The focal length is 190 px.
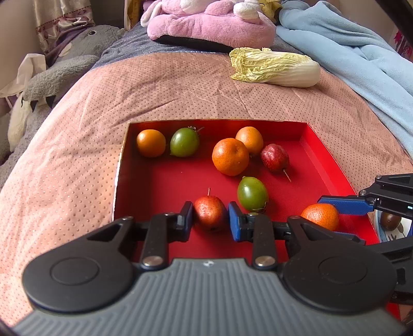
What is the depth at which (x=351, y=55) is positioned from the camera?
401mm

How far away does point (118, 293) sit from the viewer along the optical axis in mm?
40

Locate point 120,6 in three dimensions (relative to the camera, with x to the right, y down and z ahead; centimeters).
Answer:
(-67.5, -115.0, 97.8)

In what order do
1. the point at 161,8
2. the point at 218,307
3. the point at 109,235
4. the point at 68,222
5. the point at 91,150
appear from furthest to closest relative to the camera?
1. the point at 161,8
2. the point at 91,150
3. the point at 68,222
4. the point at 109,235
5. the point at 218,307

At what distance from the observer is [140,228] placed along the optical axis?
9.3 cm

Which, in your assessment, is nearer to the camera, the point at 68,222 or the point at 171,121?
the point at 68,222

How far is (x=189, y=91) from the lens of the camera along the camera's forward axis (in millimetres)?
304

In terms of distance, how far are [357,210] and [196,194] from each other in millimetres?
158

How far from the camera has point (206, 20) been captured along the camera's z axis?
382 millimetres

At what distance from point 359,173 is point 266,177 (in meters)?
0.175

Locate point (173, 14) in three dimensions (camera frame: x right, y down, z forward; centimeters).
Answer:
(-9.8, -38.3, 39.8)

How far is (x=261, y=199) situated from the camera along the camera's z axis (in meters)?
0.166

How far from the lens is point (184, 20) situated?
39.1 centimetres

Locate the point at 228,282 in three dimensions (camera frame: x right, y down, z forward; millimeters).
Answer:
(5, 36, 48)

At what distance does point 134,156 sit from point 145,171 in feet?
0.071

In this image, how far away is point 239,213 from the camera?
12.0 cm

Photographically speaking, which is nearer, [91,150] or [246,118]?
[91,150]

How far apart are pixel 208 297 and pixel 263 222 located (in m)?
0.063

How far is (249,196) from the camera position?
0.168 meters

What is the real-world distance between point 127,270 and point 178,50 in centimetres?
50.0

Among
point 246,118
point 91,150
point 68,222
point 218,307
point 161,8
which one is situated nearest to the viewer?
point 218,307

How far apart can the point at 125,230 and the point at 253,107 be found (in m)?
0.269

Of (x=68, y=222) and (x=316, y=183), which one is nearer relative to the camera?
(x=68, y=222)
